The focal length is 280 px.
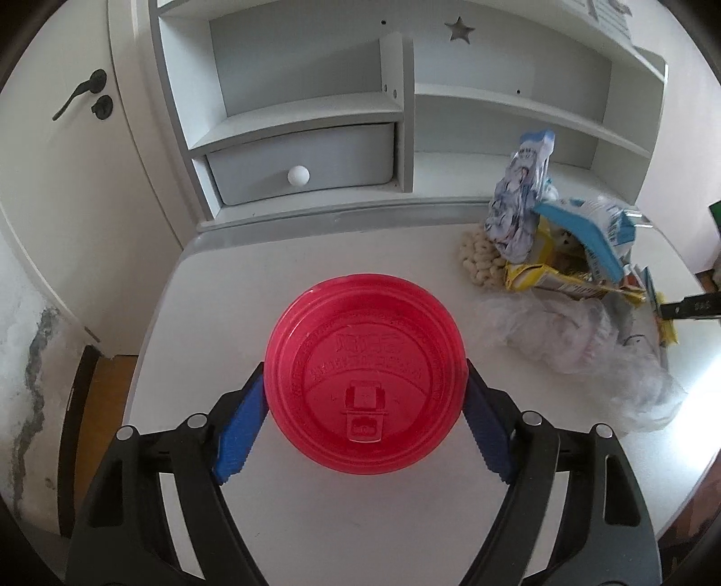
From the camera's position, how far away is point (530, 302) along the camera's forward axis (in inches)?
6.11

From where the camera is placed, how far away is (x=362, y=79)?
0.321m

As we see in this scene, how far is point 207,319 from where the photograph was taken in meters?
0.211

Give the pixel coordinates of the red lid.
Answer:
(365,374)

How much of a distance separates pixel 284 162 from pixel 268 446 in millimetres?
291

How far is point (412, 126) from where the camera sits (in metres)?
0.259

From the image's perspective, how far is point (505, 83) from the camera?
316 millimetres

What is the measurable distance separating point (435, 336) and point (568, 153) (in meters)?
0.589

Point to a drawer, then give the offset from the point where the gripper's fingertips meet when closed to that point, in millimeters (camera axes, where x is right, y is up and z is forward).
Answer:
[302,165], offset (-70, 186, 168)

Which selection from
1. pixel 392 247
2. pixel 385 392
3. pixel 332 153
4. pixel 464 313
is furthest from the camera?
pixel 332 153

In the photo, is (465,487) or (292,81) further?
(292,81)

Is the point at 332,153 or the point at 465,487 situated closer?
the point at 465,487

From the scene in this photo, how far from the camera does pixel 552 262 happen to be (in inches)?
7.40

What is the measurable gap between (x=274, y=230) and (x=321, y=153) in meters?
0.105

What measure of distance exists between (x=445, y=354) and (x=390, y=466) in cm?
4.9

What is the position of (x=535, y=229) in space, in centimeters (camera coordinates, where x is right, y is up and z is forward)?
(13.0, 4.8, 17.5)

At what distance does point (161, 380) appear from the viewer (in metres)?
0.172

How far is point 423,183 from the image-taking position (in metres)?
0.338

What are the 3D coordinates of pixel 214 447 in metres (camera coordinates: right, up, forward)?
(-0.042, -0.044, 0.062)

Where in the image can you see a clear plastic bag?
(577, 334)
